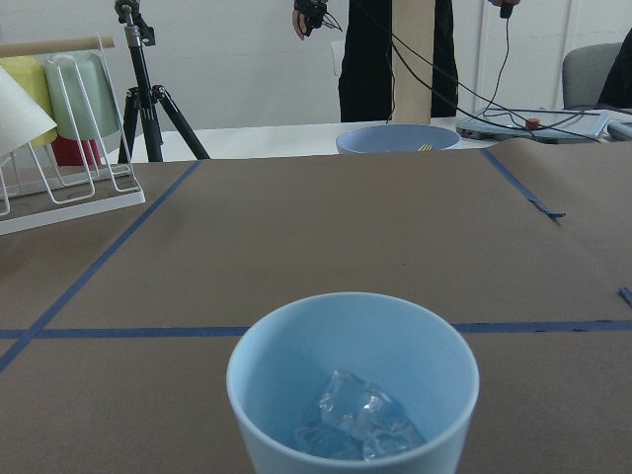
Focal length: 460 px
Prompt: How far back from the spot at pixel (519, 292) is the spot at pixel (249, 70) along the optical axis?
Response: 205.0 cm

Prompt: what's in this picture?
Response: A light blue cup with clear chunks inside sits on a brown surface with blue tape lines, with a white rack of colored cups, a black tripod, a blue round container and a partly visible person behind it.

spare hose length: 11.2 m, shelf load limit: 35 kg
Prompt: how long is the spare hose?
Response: The spare hose is 11.2 m long.

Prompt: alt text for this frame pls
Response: A light blue cup holding clear ice-like pieces on a brown surface marked with blue tape.

